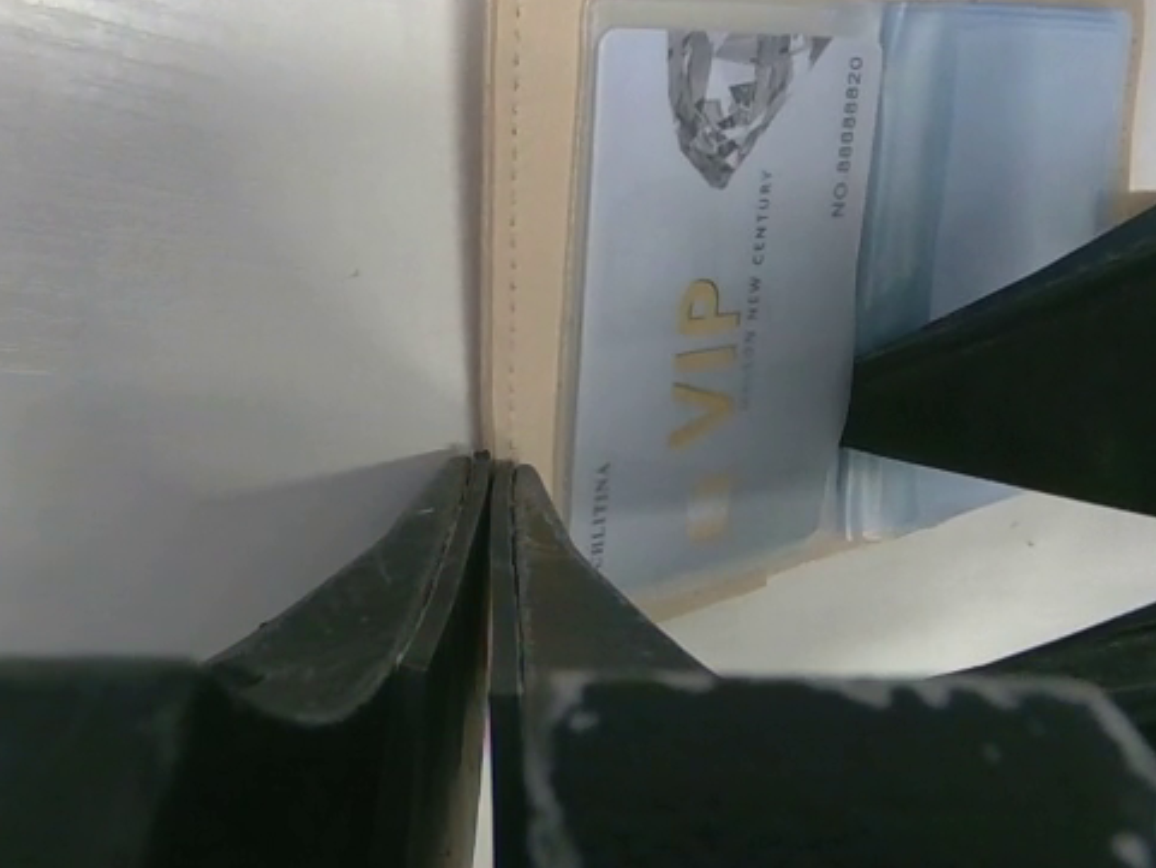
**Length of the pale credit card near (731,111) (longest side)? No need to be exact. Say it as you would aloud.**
Nine centimetres.

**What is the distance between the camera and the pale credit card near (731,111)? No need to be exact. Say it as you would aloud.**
Sixteen centimetres.

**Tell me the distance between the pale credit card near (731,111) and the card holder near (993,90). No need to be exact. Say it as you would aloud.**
Seven centimetres.

